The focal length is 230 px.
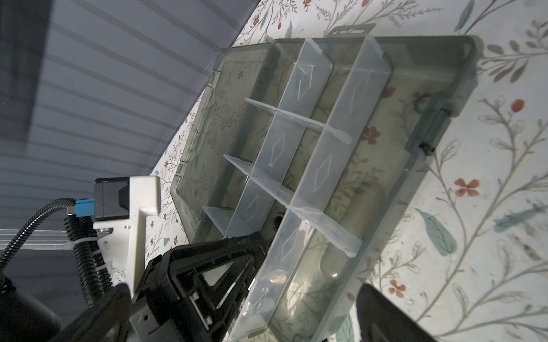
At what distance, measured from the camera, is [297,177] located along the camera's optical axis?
278 mm

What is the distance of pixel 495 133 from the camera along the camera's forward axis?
17.8 centimetres

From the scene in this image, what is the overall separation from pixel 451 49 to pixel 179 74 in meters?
0.463

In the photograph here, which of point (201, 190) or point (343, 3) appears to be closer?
point (343, 3)

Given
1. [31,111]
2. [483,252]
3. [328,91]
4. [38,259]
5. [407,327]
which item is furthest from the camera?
[38,259]

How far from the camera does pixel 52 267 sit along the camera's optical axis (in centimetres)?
68.9

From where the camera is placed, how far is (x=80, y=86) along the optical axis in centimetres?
41.0

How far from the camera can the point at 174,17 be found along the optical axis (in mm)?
390

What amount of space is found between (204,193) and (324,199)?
24.6 cm

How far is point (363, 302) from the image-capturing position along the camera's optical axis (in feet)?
0.320

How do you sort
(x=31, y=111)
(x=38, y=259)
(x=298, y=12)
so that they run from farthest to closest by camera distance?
(x=38, y=259), (x=31, y=111), (x=298, y=12)

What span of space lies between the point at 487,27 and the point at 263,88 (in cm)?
20.2

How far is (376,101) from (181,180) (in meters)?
0.394

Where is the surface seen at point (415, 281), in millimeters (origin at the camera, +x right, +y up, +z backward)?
(106, -79, -191)

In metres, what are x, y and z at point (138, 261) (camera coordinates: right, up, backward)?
(-0.102, -0.064, -0.160)

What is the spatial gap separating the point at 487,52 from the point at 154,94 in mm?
530

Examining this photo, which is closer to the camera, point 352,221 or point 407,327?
point 407,327

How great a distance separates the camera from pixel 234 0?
411mm

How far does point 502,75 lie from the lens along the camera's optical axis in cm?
18.1

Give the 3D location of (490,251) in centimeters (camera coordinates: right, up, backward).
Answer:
(13.9, -4.9, -16.9)

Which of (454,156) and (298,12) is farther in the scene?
(298,12)

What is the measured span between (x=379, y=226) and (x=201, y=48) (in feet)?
1.484

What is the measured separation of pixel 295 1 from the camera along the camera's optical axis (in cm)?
33.6
